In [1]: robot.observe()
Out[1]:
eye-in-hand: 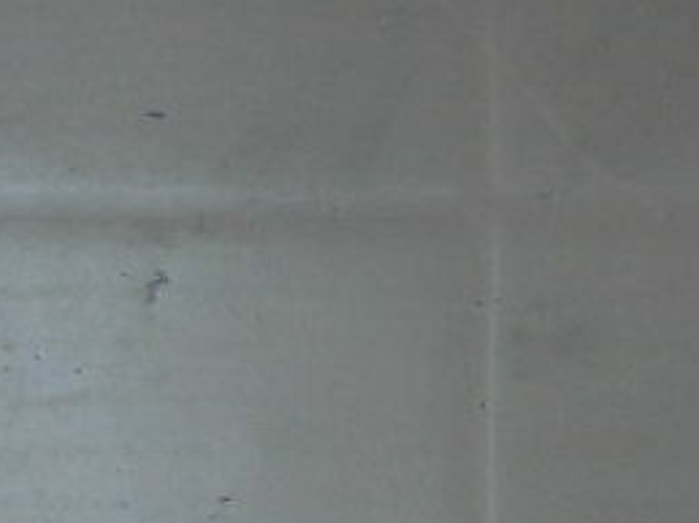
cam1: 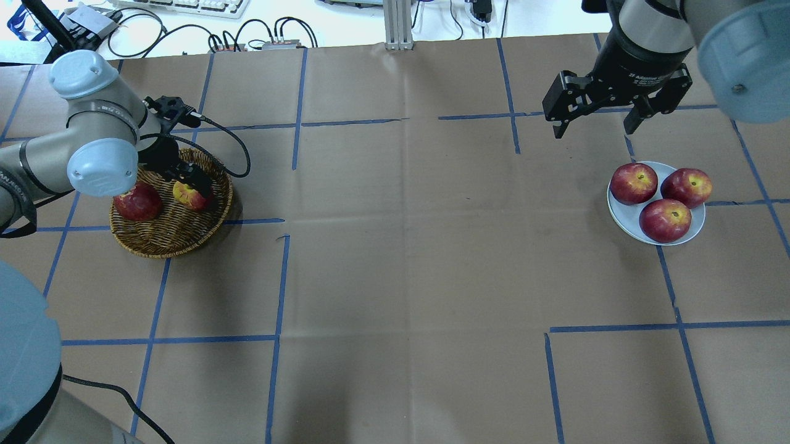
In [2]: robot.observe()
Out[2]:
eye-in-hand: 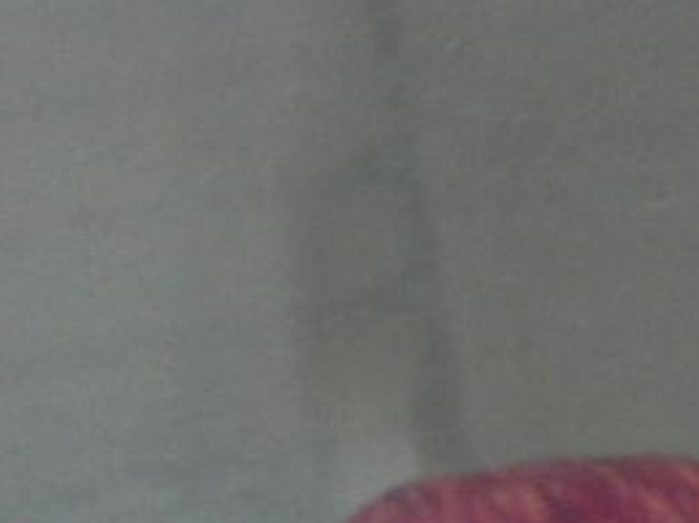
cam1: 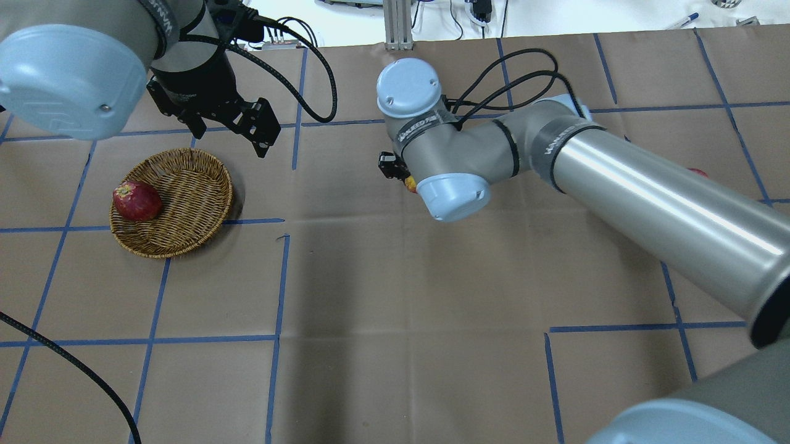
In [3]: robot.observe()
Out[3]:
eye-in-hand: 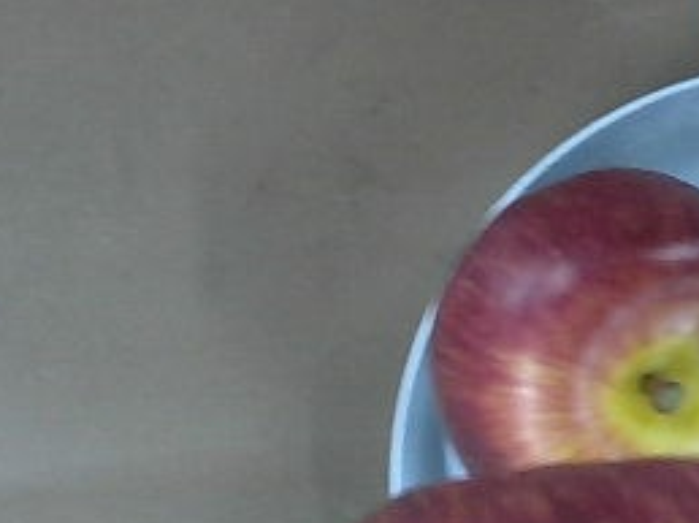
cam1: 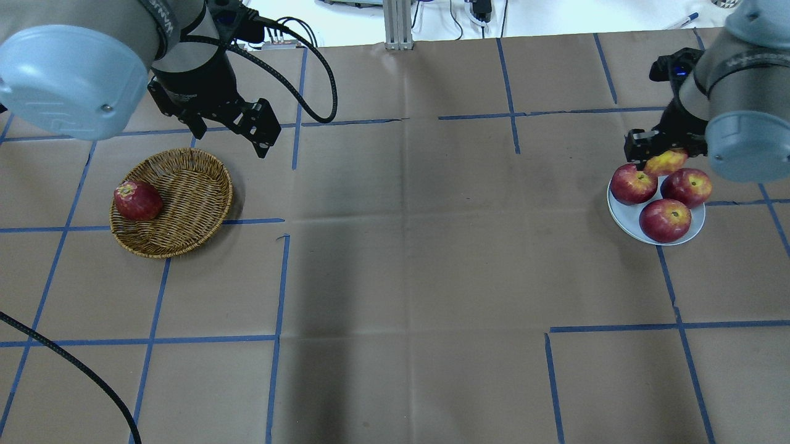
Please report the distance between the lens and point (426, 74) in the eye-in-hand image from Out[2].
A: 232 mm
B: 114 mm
A: 232 mm

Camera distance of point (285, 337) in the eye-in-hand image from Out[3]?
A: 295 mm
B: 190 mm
A: 295 mm

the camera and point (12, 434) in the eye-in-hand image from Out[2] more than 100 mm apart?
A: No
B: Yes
B: Yes

